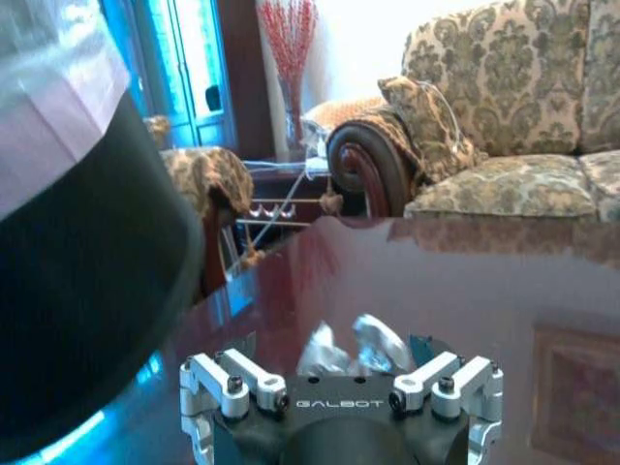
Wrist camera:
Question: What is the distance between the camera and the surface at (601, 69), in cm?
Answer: 117.5cm.

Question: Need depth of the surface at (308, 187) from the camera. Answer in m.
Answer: 1.385m.

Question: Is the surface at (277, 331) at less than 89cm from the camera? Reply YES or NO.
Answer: YES.

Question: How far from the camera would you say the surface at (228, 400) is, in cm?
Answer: 12.0cm.

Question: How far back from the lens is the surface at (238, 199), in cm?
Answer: 104.6cm.

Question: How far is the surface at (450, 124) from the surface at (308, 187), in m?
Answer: 0.606m.

